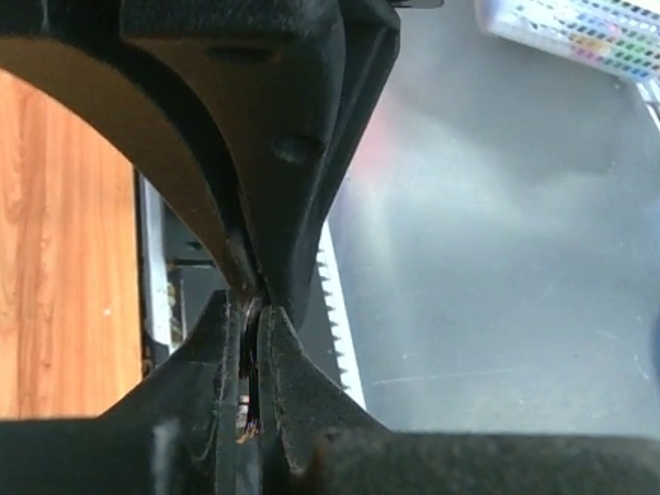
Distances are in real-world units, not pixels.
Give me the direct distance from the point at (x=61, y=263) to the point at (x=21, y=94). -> Around 5.3 inches.
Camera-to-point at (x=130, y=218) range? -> Somewhere near 16.4 inches.
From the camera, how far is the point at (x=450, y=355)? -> Roughly 18.0 inches.
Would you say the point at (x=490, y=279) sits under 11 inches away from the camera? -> no
